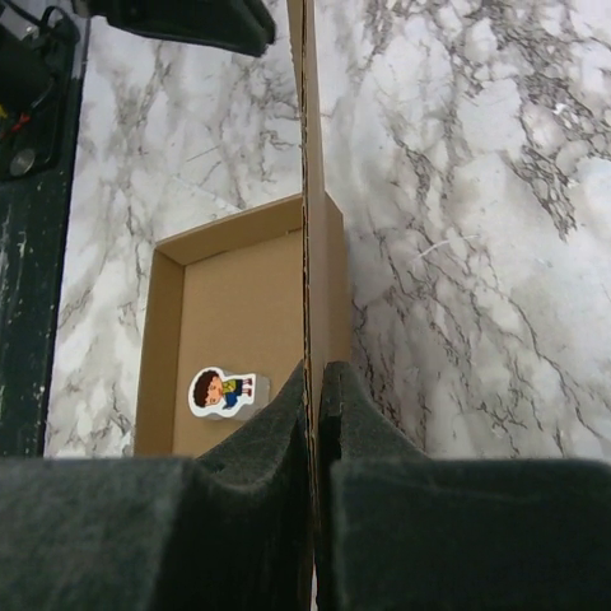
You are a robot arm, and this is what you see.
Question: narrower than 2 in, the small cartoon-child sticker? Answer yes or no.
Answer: Yes

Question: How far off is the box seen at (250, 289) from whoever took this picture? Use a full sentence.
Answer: The camera is separated from the box seen at (250, 289) by 13.1 in.

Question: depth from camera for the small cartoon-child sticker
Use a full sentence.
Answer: The picture puts the small cartoon-child sticker at a depth of 11.8 in.

